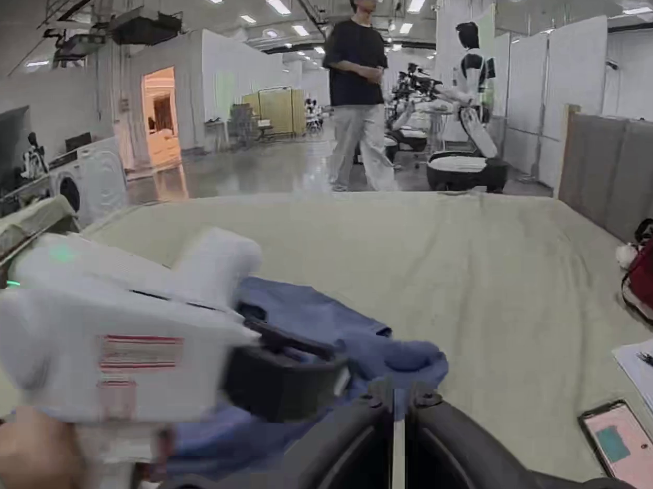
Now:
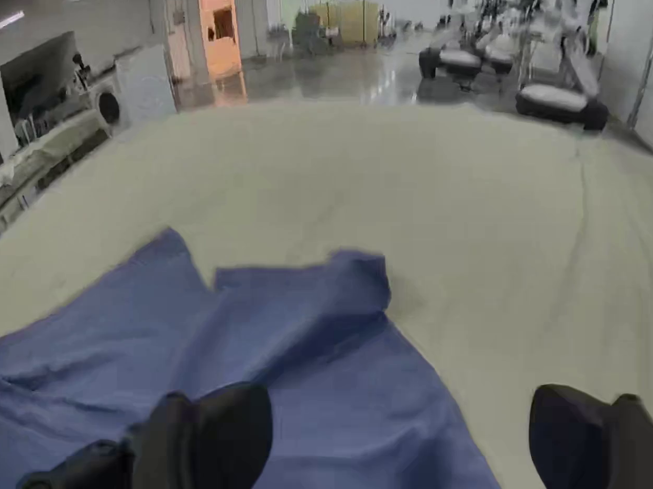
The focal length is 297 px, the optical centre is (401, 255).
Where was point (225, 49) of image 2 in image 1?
[166, 141]
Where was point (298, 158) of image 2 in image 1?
[255, 233]
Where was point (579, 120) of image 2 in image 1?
[482, 182]
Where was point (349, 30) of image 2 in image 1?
[279, 120]
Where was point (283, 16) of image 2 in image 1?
[218, 108]
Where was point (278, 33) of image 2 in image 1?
[215, 125]
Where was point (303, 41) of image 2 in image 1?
[238, 132]
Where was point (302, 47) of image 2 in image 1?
[237, 139]
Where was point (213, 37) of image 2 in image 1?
[154, 129]
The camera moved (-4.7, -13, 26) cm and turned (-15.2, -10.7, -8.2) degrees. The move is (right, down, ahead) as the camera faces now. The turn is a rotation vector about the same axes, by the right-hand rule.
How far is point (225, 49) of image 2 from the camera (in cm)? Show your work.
Same point in image 1: (166, 141)
Lens distortion: too large to triangulate
Estimated depth ≈ 500.6 cm
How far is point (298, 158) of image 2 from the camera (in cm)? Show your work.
Same point in image 1: (255, 233)
Lens distortion: too large to triangulate
Estimated depth ≈ 45.2 cm
